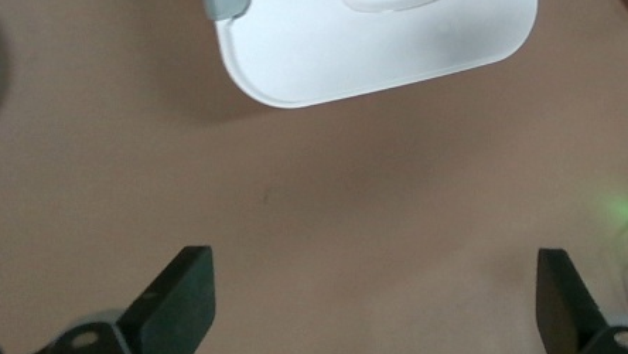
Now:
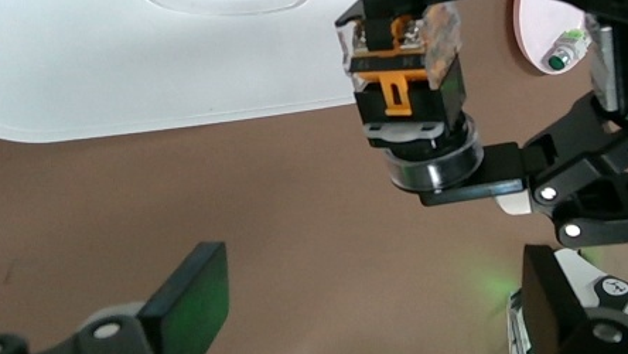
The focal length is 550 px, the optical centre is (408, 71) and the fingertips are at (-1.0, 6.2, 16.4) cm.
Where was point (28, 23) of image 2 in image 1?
[286, 33]
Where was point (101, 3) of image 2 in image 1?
[323, 14]
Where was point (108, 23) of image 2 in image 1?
[328, 27]
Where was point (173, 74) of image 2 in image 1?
[369, 55]
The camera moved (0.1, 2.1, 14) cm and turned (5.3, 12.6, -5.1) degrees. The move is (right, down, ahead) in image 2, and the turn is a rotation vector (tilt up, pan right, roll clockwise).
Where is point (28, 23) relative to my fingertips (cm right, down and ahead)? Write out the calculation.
Match in image 1: (286, 33)
Lens distortion: small
With the camera's turn undone = (286, 33) rotated by (-5.3, -12.6, 5.1) degrees = (153, 66)
Shift in x = 153 − 28 = 125 px
Pixels from centre = 153 − 408 = -255 px
Depth = (focal length × move right − pixels from centre × move ahead) / shift = (550 × 0.1 − (-255) × 14) / 125 = (55 − (-3570)) / 125 = 3625 / 125 = 29.0 cm
Right of the camera ≈ -20.3 cm
Down from the camera ≈ -2.6 cm
From the fingertips = (right, down, depth) − fingertips = (-20.3, -2.6, 29.0) − (-1.0, 6.2, 16.4) = (-19.3, -8.8, 12.6) cm
Between the fingers? no
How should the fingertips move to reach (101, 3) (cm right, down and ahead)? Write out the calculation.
Match in image 1: (323, 14)
Lens distortion: small
With the camera's turn undone = (323, 14) rotated by (-5.3, -12.6, 5.1) degrees = (197, 50)
Shift in x = 197 − 101 = 96 px
Pixels from centre = 197 − 408 = -211 px
Depth = (focal length × move right − pixels from centre × move ahead) / shift = (550 × 0.1 − (-211) × 14) / 96 = (55 − (-2954)) / 96 = 3009 / 96 = 31.3 cm
Right of the camera ≈ -17.7 cm
Down from the camera ≈ -3.9 cm
From the fingertips = (right, down, depth) − fingertips = (-17.7, -3.9, 31.3) − (-1.0, 6.2, 16.4) = (-16.7, -10.1, 14.9) cm
Between the fingers? no
